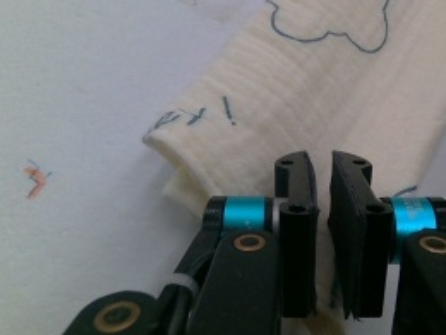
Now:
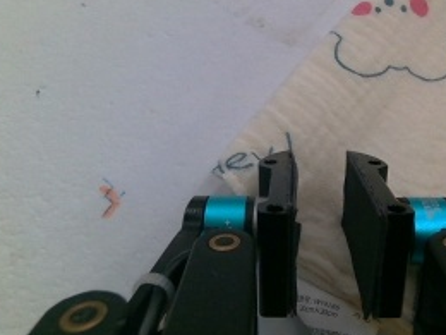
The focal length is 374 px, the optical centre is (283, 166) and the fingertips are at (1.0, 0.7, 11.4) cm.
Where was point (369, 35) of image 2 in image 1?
[306, 2]
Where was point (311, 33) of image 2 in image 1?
[244, 10]
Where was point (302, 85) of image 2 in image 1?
[239, 54]
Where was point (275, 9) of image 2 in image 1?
out of view
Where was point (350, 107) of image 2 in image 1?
[292, 71]
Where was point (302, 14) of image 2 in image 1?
out of view
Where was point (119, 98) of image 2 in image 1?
[45, 79]
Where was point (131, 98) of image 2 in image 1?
[58, 79]
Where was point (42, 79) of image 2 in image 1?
out of view
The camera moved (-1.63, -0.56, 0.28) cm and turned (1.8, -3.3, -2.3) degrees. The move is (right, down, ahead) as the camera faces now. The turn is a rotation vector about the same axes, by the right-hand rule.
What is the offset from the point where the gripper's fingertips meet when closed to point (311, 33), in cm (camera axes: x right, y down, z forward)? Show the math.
In image 1: (244, 10)
Lens distortion: small
Without the rotation = (244, 10) rotated by (-1.8, 3.3, 2.3) degrees = (272, 23)
Parallax in x = 272 − 311 = -39 px
Pixels from centre = 272 − 283 = -11 px
Depth = (focal length × move right − pixels from centre × move ahead) / parallax = (374 × (-1.63) − (-11) × 0.28) / (-39) = (-609.62 − (-3.08)) / (-39) = -606.54 / (-39) = 15.6 cm
Right of the camera = (x − centre x) × depth / focal length = (311 − 283) × 15.6 / 374 = 1.2 cm
Down from the camera = (y − centre y) × depth / focal length = (33 − 166) × 15.6 / 374 = -5.5 cm
Offset = (right, down, depth) − fingertips = (1.2, -5.5, 15.6) − (1.0, 0.7, 11.4) = (0.2, -6.2, 4.2) cm
If I closed now, would that point be between the fingertips? no
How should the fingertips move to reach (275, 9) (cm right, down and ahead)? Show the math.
In image 1: out of view, so can't triangulate
Depth ≈ 16.4 cm
Right of the camera = (x − centre x) × depth / focal length = (275 − 283) × 16.4 / 374 = -0.4 cm
Down from the camera = (y − centre y) × depth / focal length = (9 − 166) × 16.4 / 374 = -6.9 cm
Offset = (right, down, depth) − fingertips = (-0.4, -6.9, 16.4) − (1.0, 0.7, 11.4) = (-1.4, -7.6, 5.0) cm
If I closed now, would that point be between the fingertips? no
